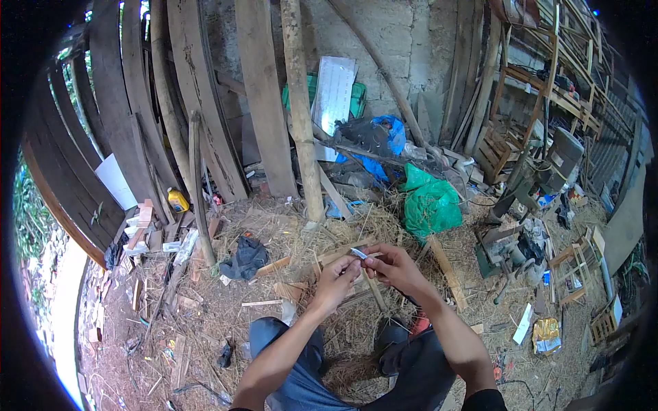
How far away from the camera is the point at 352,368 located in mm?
651

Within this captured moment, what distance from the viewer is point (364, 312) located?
0.795 metres

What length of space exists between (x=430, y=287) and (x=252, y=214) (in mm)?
1079

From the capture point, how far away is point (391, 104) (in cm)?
137.1

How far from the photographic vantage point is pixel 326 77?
1.099m

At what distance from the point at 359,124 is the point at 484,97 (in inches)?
39.22

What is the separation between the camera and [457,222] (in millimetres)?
915

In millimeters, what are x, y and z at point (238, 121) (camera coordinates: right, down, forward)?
(-660, -603, 1217)

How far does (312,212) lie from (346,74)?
862mm

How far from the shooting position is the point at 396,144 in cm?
120.2

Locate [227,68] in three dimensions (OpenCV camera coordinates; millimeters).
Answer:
(-676, -887, 953)

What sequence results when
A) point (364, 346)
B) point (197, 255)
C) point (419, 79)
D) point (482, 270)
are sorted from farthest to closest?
point (419, 79) → point (197, 255) → point (482, 270) → point (364, 346)

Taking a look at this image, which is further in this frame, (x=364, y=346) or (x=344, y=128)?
(x=344, y=128)

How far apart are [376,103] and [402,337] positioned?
1.431 m

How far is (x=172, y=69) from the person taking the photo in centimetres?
82.5

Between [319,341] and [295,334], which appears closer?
[295,334]

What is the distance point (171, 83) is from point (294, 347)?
5.203 ft

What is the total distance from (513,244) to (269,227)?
4.013ft

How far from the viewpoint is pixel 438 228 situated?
0.943 meters

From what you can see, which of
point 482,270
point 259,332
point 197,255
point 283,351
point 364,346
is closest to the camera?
point 283,351

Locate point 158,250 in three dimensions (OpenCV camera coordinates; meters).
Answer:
(-1.118, 0.243, 0.953)

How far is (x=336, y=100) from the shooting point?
1161 mm

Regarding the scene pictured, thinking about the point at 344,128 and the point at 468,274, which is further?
the point at 344,128
